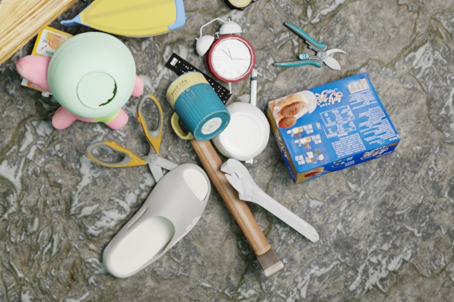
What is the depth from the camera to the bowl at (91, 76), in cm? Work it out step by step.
Opposite edges: (95, 31), (95, 121)
True size across the view ≈ 14.9 cm
Size in the image = 121 − 31 = 90 px
Focal length ≈ 610 px
Distance = focal length × true size / size in the image = 610 × 14.9 / 90 = 101.0 cm
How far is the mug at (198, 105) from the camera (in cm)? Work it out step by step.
Opposite edges: (174, 80), (214, 137)
True size across the view ≈ 13.0 cm
Size in the image = √((214 − 174)² + (137 − 80)²) = 70 px
Distance = focal length × true size / size in the image = 610 × 13.0 / 70 = 113.3 cm
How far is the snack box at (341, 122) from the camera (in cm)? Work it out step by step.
Opposite edges: (277, 143), (385, 110)
True size across the view ≈ 21.6 cm
Size in the image = √((385 − 277)² + (143 − 110)²) = 113 px
Distance = focal length × true size / size in the image = 610 × 21.6 / 113 = 116.6 cm
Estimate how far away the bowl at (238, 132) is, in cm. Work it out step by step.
Opposite edges: (253, 104), (231, 158)
True size across the view ≈ 11.1 cm
Size in the image = √((253 − 231)² + (158 − 104)²) = 58 px
Distance = focal length × true size / size in the image = 610 × 11.1 / 58 = 116.7 cm
